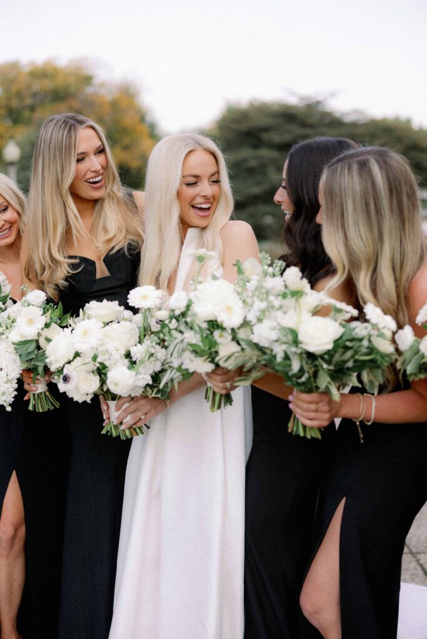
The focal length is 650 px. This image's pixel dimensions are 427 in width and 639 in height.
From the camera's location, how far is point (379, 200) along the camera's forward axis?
2406mm

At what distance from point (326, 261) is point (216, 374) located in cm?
89

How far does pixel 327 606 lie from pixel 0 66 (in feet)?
101

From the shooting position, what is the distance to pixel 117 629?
305 centimetres

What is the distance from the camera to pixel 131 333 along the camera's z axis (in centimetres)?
279

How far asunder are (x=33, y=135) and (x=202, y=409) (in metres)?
25.2

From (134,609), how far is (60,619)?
0.52m

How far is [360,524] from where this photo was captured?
2.55 m

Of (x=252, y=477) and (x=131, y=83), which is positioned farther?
(x=131, y=83)

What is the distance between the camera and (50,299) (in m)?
3.51

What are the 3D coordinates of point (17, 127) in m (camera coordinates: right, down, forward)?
(-8.31, -8.14, 27.44)

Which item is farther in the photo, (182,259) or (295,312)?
(182,259)

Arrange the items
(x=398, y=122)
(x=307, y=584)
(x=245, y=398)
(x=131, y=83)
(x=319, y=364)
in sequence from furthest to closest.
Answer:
1. (x=131, y=83)
2. (x=398, y=122)
3. (x=245, y=398)
4. (x=307, y=584)
5. (x=319, y=364)

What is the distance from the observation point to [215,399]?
2.65 meters

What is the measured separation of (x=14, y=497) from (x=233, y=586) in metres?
1.25

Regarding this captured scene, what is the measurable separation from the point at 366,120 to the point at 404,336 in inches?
846

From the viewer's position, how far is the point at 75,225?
3.62 m

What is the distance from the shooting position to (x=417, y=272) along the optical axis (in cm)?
247

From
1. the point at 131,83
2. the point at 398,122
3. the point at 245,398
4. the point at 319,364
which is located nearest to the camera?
the point at 319,364

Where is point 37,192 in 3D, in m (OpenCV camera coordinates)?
(-0.98, -0.71, 3.62)

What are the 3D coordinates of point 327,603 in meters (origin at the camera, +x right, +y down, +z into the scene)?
(0.46, 1.15, 2.62)

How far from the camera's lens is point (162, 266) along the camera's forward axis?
10.7 ft

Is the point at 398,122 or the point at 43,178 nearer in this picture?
the point at 43,178
